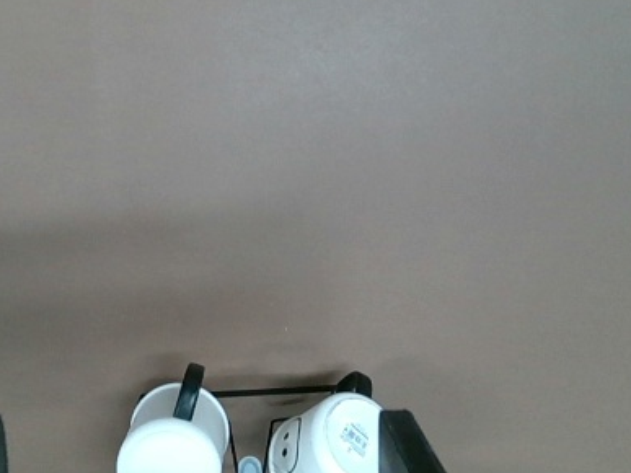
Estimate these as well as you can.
I need the approach-axis distance from the fingertips to the cup @ 175,444. A rough figure will do. -> approximately 33cm
Is the cup @ 175,444 left or right of the gripper, and by how much? A rough figure will do. -> left 4cm
How far is the cup @ 175,444 displaced vertically from the end effector's aim, in the end effector frame? A rough figure will do. -> down 18cm
